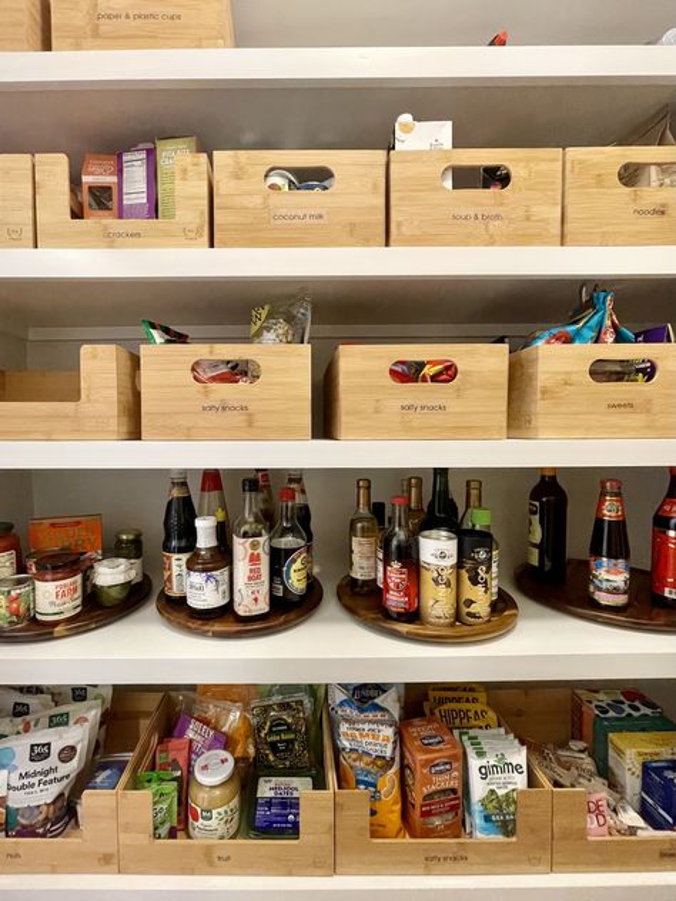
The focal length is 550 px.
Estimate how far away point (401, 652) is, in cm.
82.3
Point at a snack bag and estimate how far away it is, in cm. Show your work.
Position in the image: (370, 749)
Edge pixels: (355, 685), (388, 837)
Apparent size = sqrt((388 - 355)**2 + (837 - 685)**2) = 156 px
Physical size ~ 24.7 cm
Distance from the camera = focal length * physical size / apparent size = 550 * 24.7 / 156 = 87.1 cm
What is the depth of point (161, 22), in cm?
81.0
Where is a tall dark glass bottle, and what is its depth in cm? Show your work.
Position in the image: (250, 559)
Edge pixels: (250, 622), (251, 479)
Apparent size = sqrt((251 - 250)**2 + (622 - 479)**2) = 143 px
Physical size ~ 22.7 cm
Distance from the camera = focal length * physical size / apparent size = 550 * 22.7 / 143 = 87.3 cm
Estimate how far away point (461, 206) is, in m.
0.80
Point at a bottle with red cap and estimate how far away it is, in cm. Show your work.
Position in the image: (609, 551)
Edge pixels: (608, 609), (611, 479)
Apparent size = sqrt((611 - 608)**2 + (609 - 479)**2) = 130 px
Physical size ~ 22.0 cm
Distance from the camera = focal length * physical size / apparent size = 550 * 22.0 / 130 = 93.1 cm
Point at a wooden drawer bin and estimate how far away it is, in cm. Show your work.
Position in the image: (444, 850)
Edge pixels: (335, 847), (549, 833)
Apparent size = sqrt((549 - 335)**2 + (847 - 833)**2) = 214 px
Physical size ~ 31.3 cm
Distance from the camera = focal length * physical size / apparent size = 550 * 31.3 / 214 = 80.4 cm
